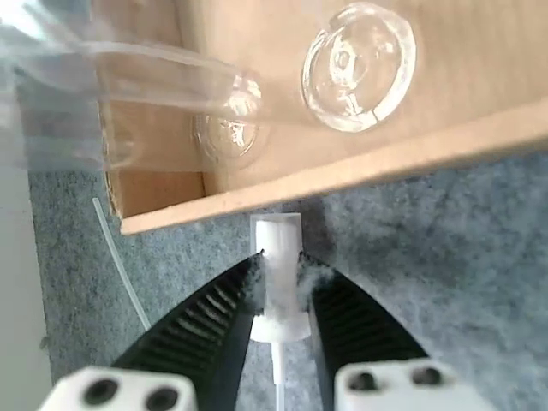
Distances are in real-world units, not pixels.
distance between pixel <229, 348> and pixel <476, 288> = 3 inches.
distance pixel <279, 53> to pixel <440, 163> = 3 inches.
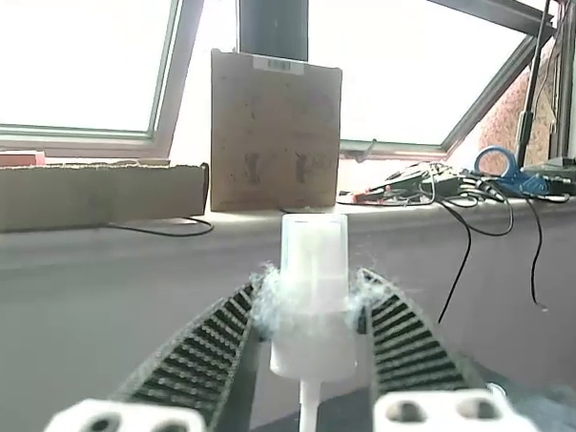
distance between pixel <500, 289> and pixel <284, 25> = 26 inches.
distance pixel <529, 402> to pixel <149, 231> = 23 inches.
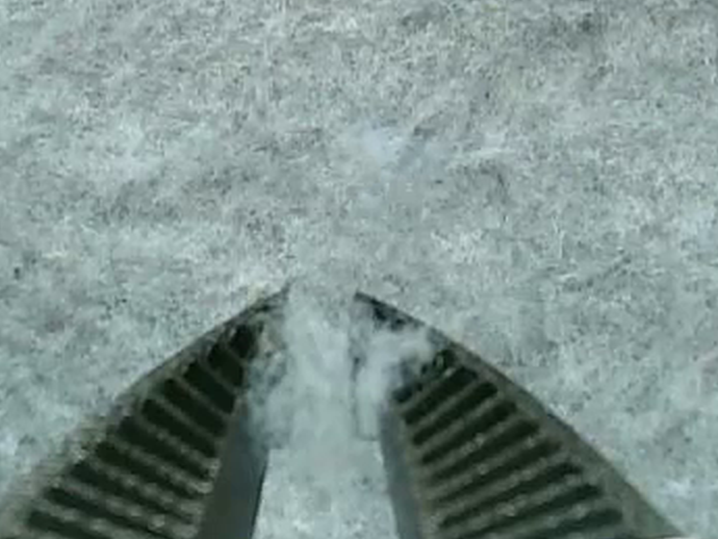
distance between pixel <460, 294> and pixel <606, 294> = 1 inch.
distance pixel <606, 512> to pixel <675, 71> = 5 inches.
